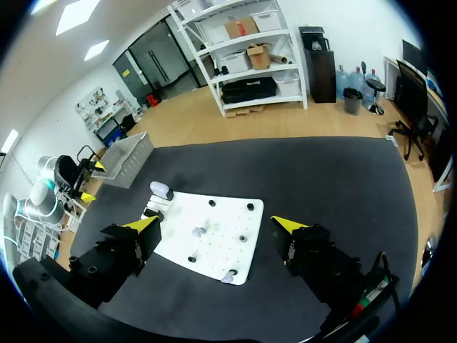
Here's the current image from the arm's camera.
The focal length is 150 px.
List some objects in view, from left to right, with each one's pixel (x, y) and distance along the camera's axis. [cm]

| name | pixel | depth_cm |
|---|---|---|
| gray plastic crate | [122, 162] | 68.2 |
| white pegboard | [211, 236] | 25.7 |
| white plastic bin | [238, 61] | 137.8 |
| black duffel bag | [249, 89] | 174.4 |
| cardboard box | [258, 55] | 121.4 |
| white metal shelf | [274, 67] | 130.9 |
| white metal shelf | [277, 98] | 164.7 |
| white plastic bin | [288, 83] | 144.9 |

